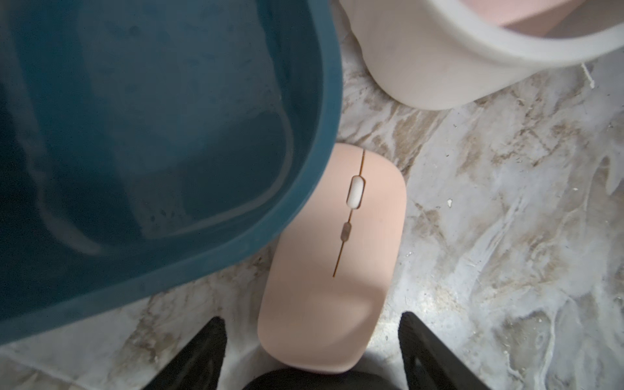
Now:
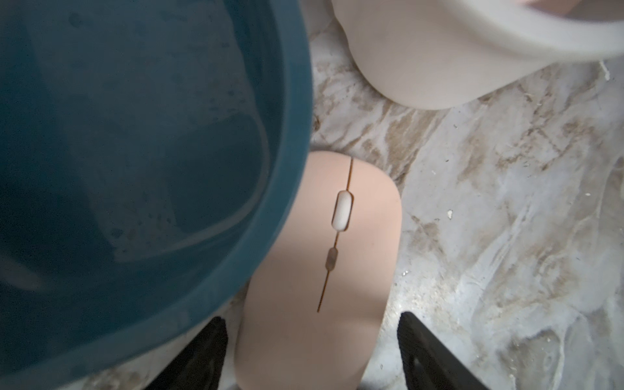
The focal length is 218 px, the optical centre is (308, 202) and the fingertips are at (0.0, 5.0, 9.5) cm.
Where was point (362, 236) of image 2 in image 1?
[372, 213]
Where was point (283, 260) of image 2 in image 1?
[305, 227]
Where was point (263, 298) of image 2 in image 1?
[286, 262]
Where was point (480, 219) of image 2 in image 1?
[477, 208]
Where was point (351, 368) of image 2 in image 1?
[358, 335]
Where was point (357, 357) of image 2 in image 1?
[364, 325]
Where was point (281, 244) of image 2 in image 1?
[303, 217]
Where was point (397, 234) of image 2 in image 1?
[403, 215]
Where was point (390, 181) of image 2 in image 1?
[397, 170]
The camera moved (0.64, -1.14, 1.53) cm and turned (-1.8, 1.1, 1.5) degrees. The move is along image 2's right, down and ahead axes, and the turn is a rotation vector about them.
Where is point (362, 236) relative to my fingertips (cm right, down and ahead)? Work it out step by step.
In image 1: (372, 213)
Lens distortion: small
With the camera's turn undone = (372, 213) rotated by (1.8, -1.1, -1.5) degrees = (368, 204)
Parallax in y = 204 - 236 = -32 px
Pixels from centre = 204 - 202 = 2 px
Depth = (focal length * move down - pixels from centre * move ahead) / parallax = (218 * (-1.14) - 2 * 1.53) / (-32) = (-248.52 - 3.06) / (-32) = -251.58 / (-32) = 7.9 cm
Right of the camera = (x - centre x) * depth / focal length = (362 - 308) * 7.9 / 218 = 2.0 cm
Down from the camera = (y - centre y) * depth / focal length = (236 - 202) * 7.9 / 218 = 1.2 cm
Offset = (right, down, depth) - fingertips = (2.0, 1.2, 7.9) - (0.0, 5.0, 9.5) = (2.0, -3.8, -1.6) cm
Would closing now pinch that exact spot? no
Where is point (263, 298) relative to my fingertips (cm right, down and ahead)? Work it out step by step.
In image 1: (286, 262)
Lens distortion: small
With the camera's turn undone = (286, 262) rotated by (1.8, -1.1, -1.5) degrees = (283, 255)
Parallax in y = 255 - 298 = -43 px
Pixels from centre = 255 - 202 = 53 px
Depth = (focal length * move down - pixels from centre * move ahead) / parallax = (218 * (-1.14) - 53 * 1.53) / (-43) = (-248.52 - 81.09) / (-43) = -329.61 / (-43) = 7.7 cm
Right of the camera: about -1.6 cm
Down from the camera: about 3.1 cm
Offset = (right, down, depth) - fingertips = (-1.6, 3.1, 7.7) - (0.0, 5.0, 9.5) = (-1.6, -1.9, -1.8) cm
Would closing now pinch that exact spot? no
